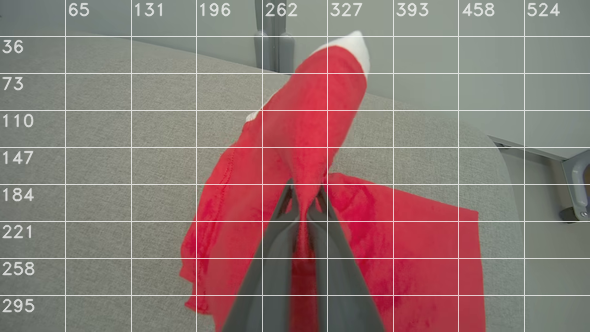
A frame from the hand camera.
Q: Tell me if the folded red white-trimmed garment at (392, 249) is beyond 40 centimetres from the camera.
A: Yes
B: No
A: B
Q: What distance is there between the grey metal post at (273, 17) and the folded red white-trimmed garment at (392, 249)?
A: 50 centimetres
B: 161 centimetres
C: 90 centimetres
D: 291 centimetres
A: A
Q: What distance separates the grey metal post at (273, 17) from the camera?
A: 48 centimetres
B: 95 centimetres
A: A
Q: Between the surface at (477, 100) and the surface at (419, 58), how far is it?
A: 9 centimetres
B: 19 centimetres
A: B
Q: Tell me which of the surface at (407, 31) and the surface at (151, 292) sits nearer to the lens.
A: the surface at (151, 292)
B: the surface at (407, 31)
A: A
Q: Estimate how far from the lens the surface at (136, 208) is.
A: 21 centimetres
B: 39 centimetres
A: A
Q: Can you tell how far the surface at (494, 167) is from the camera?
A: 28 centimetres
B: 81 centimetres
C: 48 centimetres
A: A
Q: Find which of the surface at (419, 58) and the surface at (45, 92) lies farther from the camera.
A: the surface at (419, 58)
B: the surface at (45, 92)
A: A
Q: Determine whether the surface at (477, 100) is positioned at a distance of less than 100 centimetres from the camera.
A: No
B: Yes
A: B
